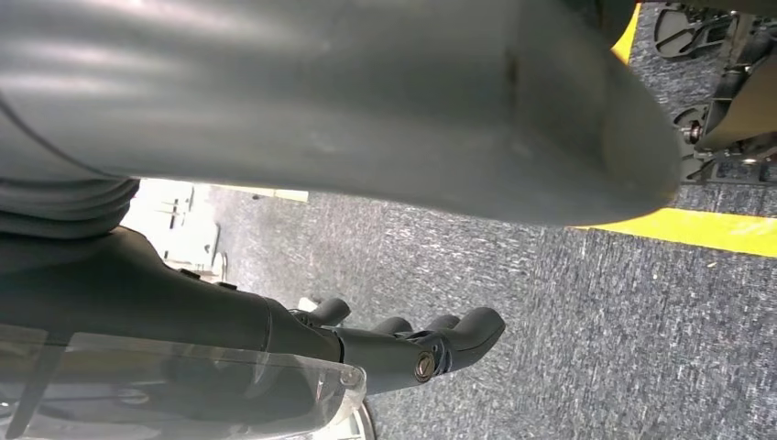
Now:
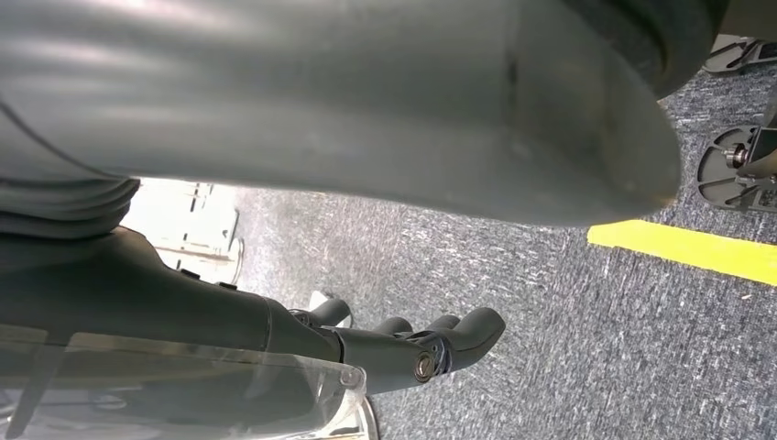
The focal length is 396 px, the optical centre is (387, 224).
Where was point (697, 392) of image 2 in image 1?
[674, 359]
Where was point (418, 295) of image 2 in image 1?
[405, 293]
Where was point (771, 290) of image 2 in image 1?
[734, 256]
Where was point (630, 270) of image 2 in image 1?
[606, 250]
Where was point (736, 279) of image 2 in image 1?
[701, 248]
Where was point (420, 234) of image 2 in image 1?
[403, 232]
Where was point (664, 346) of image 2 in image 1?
[641, 318]
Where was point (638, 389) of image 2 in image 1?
[620, 362]
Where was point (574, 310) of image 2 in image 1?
[555, 292]
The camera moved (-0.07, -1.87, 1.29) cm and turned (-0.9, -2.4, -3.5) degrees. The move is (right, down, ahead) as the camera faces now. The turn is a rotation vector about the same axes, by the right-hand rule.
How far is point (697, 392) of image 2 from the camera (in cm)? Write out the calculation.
Match in image 1: (674, 359)
Lens distortion: small
Without the rotation = (674, 359) rotated by (0.9, 2.4, 3.5) degrees = (689, 374)
Shift in y = 374 - 392 = -18 px
Pixels from centre = 374 - 224 = 150 px
Depth = (focal length * move down - pixels from centre * move ahead) / shift = (396 * (-1.87) - 150 * 1.29) / (-18) = (-740.52 - 193.5) / (-18) = -934.02 / (-18) = 51.9 cm
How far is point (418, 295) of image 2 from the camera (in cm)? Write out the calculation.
Match in image 1: (405, 293)
Lens distortion: small
Without the rotation = (405, 293) rotated by (0.9, 2.4, 3.5) degrees = (418, 288)
Shift in y = 288 - 295 = -7 px, too small to triangulate
Estimated depth ~ 111.0 cm
